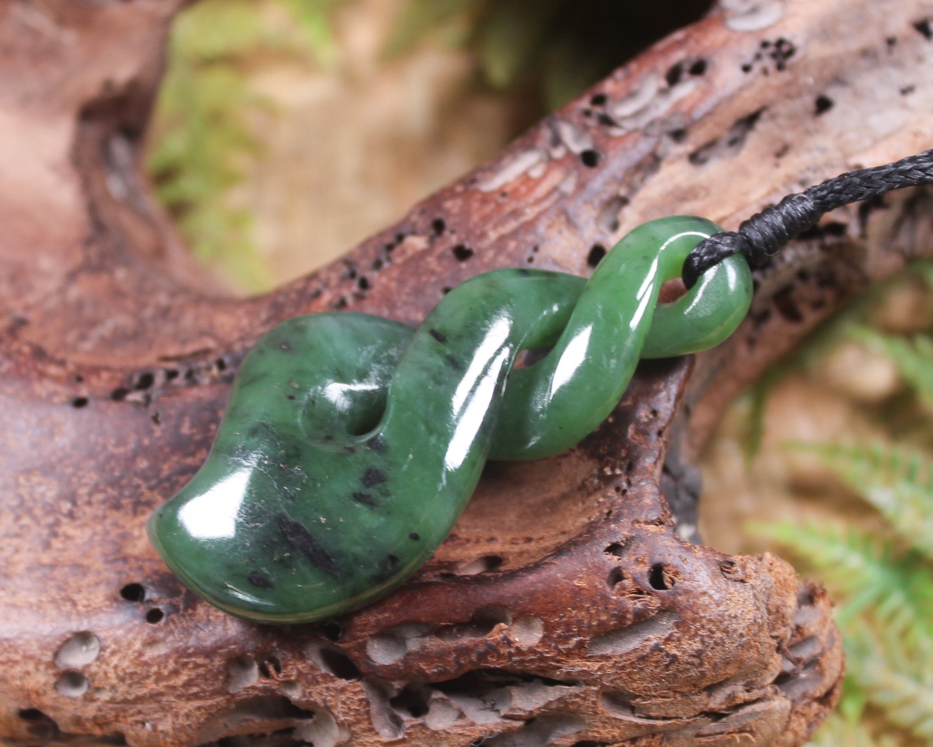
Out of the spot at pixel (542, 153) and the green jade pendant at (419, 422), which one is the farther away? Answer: The spot at pixel (542, 153) is the more distant one.
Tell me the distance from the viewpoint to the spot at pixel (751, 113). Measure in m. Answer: The spot at pixel (751, 113) sits about 0.115 metres away.
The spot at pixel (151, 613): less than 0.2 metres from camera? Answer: yep
